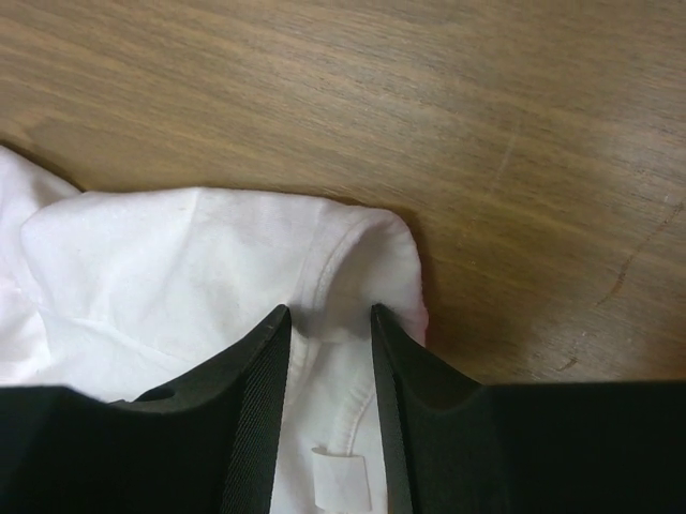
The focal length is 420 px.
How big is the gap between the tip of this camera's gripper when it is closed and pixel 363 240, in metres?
0.03

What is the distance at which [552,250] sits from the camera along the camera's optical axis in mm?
127

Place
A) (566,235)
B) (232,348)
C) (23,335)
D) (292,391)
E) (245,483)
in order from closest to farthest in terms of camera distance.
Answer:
1. (245,483)
2. (232,348)
3. (566,235)
4. (292,391)
5. (23,335)

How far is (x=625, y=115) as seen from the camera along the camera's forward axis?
110 millimetres

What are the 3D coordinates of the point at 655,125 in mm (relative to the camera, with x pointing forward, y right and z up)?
(108, 80, 35)

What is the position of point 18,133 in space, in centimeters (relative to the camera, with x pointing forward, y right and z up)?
(21.0, -16.6, 6.4)

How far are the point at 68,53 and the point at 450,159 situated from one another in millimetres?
172

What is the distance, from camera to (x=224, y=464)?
0.222 feet

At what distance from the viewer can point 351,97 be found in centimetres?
13.8

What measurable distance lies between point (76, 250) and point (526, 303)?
18.4 cm

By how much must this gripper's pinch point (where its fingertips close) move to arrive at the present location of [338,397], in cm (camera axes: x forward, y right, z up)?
(2.4, 0.3, -3.8)

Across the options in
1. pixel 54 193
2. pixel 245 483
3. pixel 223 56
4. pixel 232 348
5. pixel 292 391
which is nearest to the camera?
pixel 245 483

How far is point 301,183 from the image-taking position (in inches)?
6.09

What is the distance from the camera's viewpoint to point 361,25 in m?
0.13

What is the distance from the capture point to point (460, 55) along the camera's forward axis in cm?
12.1

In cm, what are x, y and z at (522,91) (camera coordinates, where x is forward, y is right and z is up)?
(11.8, 5.0, 4.7)

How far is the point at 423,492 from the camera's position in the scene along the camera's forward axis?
0.06m

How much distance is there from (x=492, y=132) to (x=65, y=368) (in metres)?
0.25

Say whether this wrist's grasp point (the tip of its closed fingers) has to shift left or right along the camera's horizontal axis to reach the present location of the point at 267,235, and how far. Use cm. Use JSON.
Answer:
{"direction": "left", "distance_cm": 2.2}

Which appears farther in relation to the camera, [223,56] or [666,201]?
[223,56]

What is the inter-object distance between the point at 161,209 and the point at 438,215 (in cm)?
10.9

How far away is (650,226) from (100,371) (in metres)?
0.24

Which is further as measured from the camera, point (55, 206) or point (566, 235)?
point (55, 206)

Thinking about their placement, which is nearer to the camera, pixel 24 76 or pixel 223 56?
pixel 223 56

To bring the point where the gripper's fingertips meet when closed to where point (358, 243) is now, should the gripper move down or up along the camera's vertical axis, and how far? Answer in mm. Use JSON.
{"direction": "up", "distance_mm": 25}

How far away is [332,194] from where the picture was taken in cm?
15.1

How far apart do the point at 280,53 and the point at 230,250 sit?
7.2 cm
